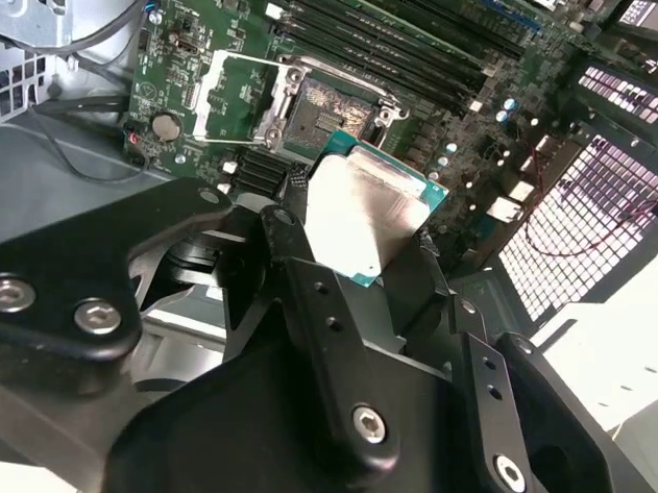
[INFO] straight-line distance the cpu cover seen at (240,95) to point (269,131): 3 centimetres
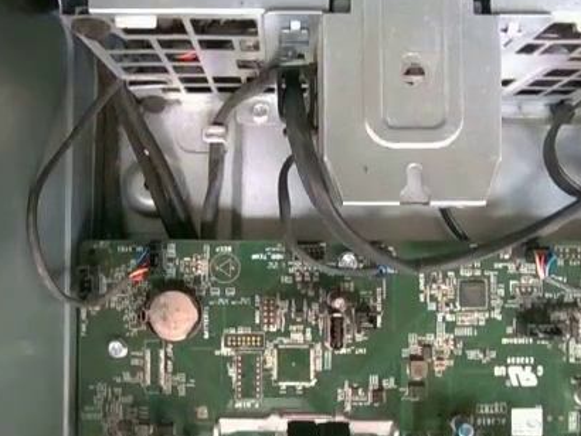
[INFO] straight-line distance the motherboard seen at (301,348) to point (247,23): 13 centimetres
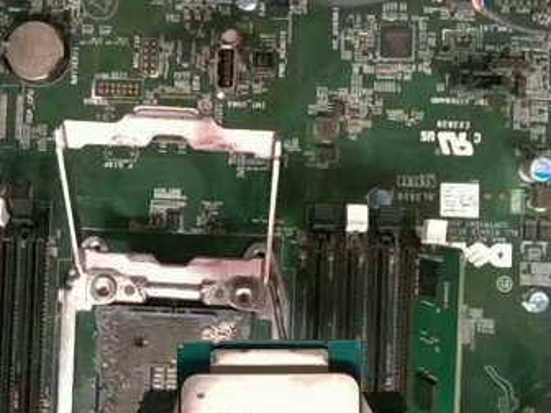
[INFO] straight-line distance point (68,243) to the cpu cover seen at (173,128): 5 centimetres
